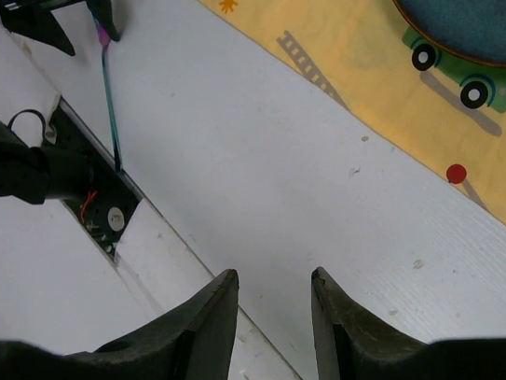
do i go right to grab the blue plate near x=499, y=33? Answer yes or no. yes
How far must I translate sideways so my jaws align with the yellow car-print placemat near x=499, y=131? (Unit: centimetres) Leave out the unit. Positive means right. 15.1
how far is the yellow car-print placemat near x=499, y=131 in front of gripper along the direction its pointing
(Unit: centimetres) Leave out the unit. 12.8
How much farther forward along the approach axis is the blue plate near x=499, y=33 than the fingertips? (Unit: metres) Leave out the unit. 0.157
